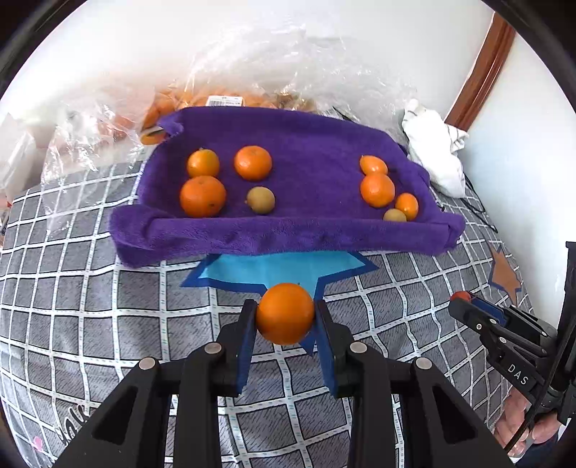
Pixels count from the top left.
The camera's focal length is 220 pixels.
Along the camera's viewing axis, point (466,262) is 24.2 centimeters out.
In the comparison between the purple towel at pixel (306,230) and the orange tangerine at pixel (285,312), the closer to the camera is the orange tangerine.
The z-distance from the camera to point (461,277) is 22.7 centimeters.
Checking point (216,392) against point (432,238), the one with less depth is point (216,392).
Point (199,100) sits 27.1 centimeters from the camera.
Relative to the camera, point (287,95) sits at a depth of 31.3 centimeters.
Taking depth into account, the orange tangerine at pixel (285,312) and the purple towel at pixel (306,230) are 9.0 centimeters apart.
